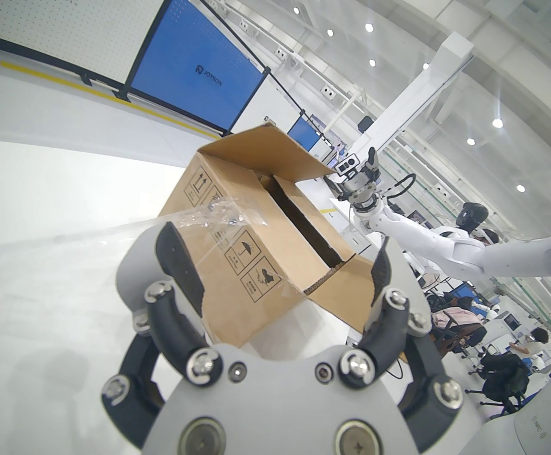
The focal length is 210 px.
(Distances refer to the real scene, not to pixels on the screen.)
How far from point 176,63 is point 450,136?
658.2 cm

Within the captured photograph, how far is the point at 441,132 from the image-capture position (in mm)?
5361

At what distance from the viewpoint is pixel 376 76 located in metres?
5.421

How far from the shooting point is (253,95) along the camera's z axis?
2.973 m

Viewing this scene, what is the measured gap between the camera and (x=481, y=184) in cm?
519.8

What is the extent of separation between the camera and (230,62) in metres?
2.357

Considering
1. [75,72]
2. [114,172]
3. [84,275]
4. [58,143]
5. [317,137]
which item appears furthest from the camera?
[317,137]

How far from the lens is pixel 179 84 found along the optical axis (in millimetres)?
2192

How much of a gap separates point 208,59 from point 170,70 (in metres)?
0.445

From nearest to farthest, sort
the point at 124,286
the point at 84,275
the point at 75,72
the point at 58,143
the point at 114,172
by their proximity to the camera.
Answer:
the point at 124,286 < the point at 84,275 < the point at 114,172 < the point at 58,143 < the point at 75,72

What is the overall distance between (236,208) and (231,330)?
0.148 metres

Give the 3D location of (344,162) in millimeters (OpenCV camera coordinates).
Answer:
(173, -174, 554)

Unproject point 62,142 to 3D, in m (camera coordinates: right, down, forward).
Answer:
(-1.252, -0.483, 1.087)

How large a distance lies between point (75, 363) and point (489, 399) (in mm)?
4751

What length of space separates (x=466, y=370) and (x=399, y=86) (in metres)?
6.471

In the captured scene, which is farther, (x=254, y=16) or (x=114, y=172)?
(x=254, y=16)

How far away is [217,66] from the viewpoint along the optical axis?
2.309m

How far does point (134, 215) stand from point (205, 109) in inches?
113.57

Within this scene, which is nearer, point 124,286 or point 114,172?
point 124,286

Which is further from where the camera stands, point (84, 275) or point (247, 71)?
point (247, 71)

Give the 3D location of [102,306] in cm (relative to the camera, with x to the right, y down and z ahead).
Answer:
(-20.1, 8.9, 22.1)

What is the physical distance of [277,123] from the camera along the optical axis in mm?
3692

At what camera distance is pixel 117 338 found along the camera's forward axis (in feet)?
0.692
